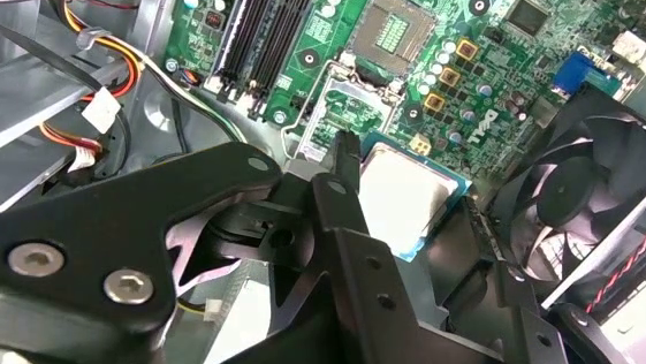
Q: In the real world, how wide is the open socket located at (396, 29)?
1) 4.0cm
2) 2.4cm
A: 1)
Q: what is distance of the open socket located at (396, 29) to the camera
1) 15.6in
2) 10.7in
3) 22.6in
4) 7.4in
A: 2)
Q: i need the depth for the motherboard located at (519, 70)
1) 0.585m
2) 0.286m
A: 2)
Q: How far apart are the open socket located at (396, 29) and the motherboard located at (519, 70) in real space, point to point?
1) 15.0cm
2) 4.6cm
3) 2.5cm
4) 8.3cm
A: 4)
